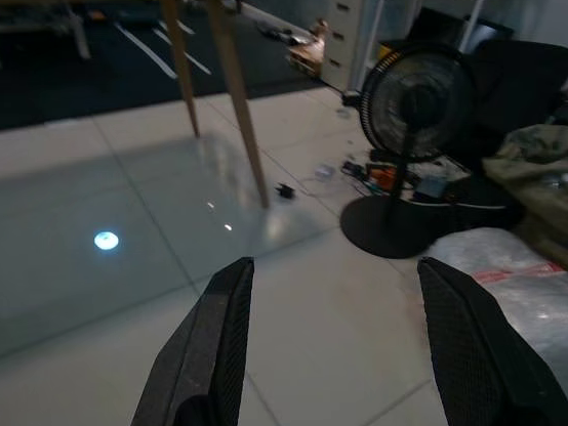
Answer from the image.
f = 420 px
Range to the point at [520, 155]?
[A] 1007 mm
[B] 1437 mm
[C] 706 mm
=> A
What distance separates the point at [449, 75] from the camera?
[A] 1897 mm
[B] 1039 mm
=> B
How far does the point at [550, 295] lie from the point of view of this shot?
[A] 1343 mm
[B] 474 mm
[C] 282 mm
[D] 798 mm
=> D
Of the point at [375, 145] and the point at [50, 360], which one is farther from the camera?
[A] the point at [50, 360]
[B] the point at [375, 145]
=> B
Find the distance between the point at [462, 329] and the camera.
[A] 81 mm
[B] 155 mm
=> A
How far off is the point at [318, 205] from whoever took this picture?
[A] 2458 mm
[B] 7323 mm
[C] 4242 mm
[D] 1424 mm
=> D
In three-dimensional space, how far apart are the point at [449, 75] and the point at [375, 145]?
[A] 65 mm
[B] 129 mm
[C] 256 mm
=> C
